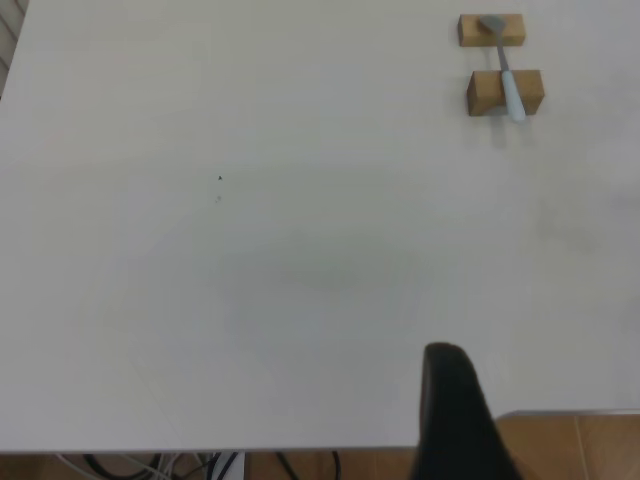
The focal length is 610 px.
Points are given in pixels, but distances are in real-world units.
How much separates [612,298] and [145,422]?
0.377 metres

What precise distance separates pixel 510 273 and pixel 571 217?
0.078 metres

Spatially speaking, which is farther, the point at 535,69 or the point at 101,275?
the point at 535,69

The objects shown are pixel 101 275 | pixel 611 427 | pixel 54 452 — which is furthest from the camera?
pixel 611 427

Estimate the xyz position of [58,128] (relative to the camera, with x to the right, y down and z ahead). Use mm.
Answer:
(-249, -111, 575)

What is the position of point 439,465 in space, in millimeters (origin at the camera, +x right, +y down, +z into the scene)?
(15, 29, 82)

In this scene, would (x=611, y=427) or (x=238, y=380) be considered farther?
(x=611, y=427)

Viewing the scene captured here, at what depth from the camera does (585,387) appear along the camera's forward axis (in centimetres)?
46.6

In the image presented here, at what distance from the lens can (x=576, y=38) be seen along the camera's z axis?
2.023ft

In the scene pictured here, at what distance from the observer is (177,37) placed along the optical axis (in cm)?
62.2

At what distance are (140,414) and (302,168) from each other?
0.247 m

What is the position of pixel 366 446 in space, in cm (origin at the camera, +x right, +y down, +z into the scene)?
(2.9, 14.6, 45.1)

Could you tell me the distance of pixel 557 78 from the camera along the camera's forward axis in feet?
1.953

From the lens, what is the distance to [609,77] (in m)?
0.595

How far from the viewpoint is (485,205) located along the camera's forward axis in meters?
0.535

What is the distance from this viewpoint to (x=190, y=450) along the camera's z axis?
1.485ft

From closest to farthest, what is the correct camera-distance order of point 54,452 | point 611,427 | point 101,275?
point 54,452 → point 101,275 → point 611,427

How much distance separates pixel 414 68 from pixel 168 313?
0.331 meters

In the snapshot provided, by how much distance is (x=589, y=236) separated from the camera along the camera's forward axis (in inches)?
20.52

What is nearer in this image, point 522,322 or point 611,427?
point 522,322

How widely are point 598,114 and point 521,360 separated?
256 millimetres

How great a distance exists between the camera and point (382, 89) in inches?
23.30

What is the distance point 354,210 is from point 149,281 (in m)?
0.183
